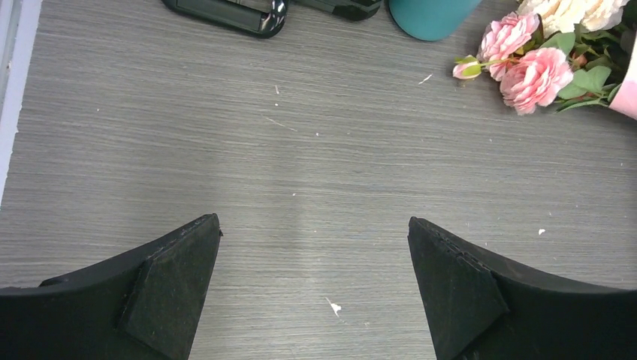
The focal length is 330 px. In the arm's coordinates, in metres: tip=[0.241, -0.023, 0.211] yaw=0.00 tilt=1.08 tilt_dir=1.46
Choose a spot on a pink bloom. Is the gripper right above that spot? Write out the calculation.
Pink bloom: at (534, 80)
Going straight down, the gripper lands at: (277, 234)
Gap right in the image ≈ 0.285 m
Gap up in the image ≈ 0.174 m
Image right, in the arm's axes = (cos(yaw), sin(yaw)) = (cos(0.00), sin(0.00)) = (1.000, 0.000)
Image up, in the arm's axes = (-sin(yaw), cos(yaw)) = (0.000, 1.000)
Move = gap right * image right + gap up * image up = 0.285 * (1.000, 0.000) + 0.174 * (0.000, 1.000) = (0.285, 0.174) m
New position = tip + move = (0.241, -0.023) + (0.285, 0.174) = (0.526, 0.151) m
Distance to move = sqrt(0.285^2 + 0.174^2) = 0.334 m
Lined up (within 0.02 m)? 0.334 >= 0.02, so no
